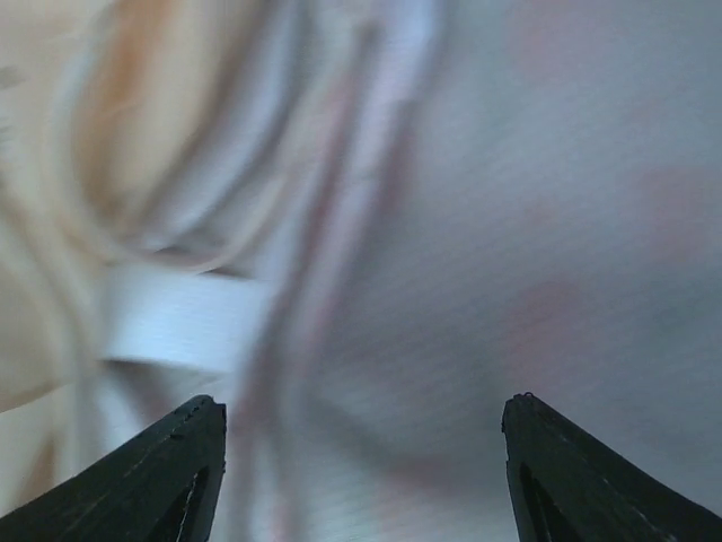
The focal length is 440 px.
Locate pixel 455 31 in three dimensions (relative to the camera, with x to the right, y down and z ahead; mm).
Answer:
(22, -56, 103)

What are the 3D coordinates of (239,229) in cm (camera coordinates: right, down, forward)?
(-3.1, -1.0, 11.4)

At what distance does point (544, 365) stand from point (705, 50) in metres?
0.08

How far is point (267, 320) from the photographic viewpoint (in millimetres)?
117

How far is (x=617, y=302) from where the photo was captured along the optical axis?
3.93 inches

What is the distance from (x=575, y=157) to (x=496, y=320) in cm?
4.1

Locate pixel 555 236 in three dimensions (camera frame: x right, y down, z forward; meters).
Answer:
(0.045, -0.007, 0.102)

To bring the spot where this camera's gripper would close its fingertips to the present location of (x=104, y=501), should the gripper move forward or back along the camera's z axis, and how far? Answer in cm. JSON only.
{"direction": "back", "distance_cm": 3.8}

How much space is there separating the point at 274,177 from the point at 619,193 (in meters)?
0.08

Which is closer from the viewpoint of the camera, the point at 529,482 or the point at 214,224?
the point at 529,482

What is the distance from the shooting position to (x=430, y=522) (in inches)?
4.40

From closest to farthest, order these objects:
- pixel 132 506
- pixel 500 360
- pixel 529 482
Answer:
pixel 132 506
pixel 529 482
pixel 500 360

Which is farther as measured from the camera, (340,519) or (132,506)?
(340,519)

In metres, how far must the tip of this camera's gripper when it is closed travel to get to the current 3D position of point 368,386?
0.02

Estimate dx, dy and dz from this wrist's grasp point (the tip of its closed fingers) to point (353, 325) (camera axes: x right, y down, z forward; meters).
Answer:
(-0.003, -0.019, 0.017)

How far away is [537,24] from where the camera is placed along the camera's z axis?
9.9 centimetres

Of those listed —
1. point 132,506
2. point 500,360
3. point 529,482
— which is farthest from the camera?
point 500,360

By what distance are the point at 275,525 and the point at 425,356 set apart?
64 millimetres

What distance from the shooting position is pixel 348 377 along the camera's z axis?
11.4 cm

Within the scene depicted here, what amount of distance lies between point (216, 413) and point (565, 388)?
3.15 inches

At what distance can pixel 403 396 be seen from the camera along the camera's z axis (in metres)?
0.11

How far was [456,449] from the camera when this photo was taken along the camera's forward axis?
0.11 metres

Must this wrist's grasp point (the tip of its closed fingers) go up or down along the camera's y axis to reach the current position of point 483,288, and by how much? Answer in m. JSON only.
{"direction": "up", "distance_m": 0.029}

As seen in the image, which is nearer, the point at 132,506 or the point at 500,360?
the point at 132,506

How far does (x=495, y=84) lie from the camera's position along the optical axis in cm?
10.2

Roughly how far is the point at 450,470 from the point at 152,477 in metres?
0.07

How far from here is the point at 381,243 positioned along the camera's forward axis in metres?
0.11
